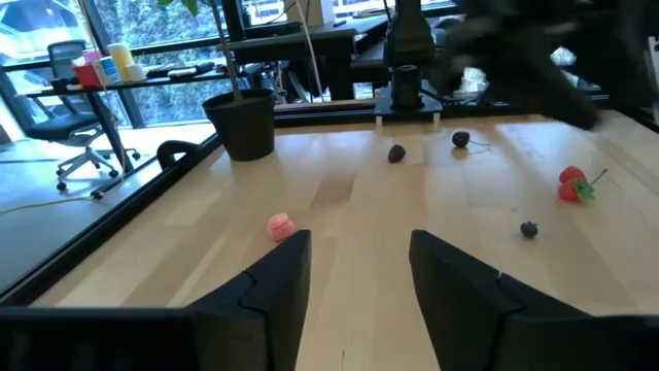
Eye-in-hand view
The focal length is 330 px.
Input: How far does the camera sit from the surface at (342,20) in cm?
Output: That's 115.4 centimeters.
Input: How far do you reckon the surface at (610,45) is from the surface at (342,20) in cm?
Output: 104.9 centimeters
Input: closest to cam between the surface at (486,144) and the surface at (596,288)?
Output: The surface at (596,288), I think.
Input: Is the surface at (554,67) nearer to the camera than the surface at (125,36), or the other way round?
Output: It's the surface at (554,67).
